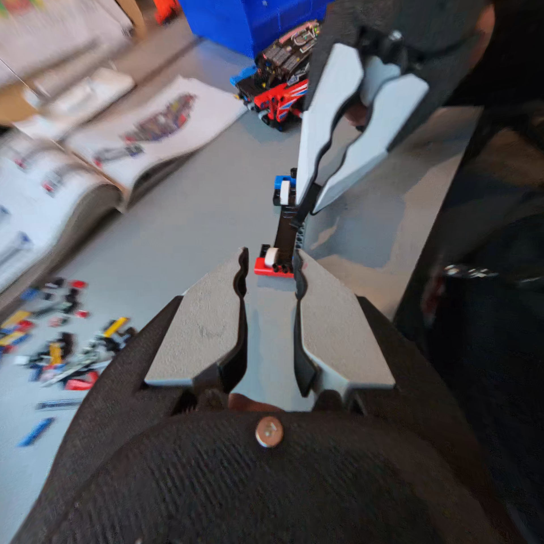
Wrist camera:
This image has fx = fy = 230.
How far does the camera sit from the spot at pixel (78, 312)? Answer in centimetres. Tell me briefly.
Somewhere near 23.4 centimeters.
Depth check: which is nearer the camera, the spot at pixel (133, 380) or the spot at pixel (79, 110)? Tell me briefly.
The spot at pixel (133, 380) is nearer.
From where this photo was taken, how far away is the spot at pixel (507, 196)? Answer in centimetres. Tell me briefly.
Maybe 29.7 centimeters.
What's the as-the-crow-flies distance from the spot at pixel (78, 312) to the spot at pixel (133, 380)? Answer in centimetres. Tell me briefly.
23.4 centimeters or so.
